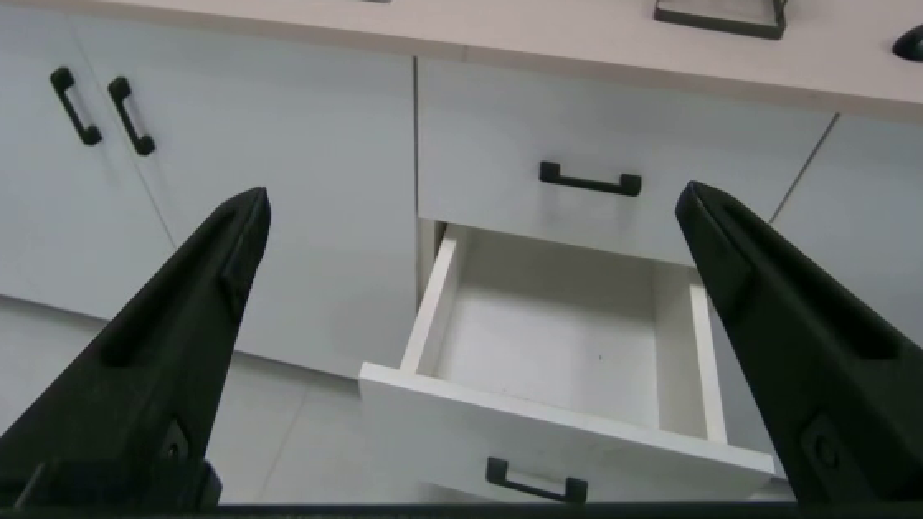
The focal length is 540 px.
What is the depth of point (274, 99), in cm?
58.4
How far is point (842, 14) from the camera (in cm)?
55.3
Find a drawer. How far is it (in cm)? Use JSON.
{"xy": [504, 119], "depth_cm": 53.6}
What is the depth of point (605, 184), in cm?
53.9
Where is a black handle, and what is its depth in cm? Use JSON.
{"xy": [119, 90], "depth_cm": 61.3}
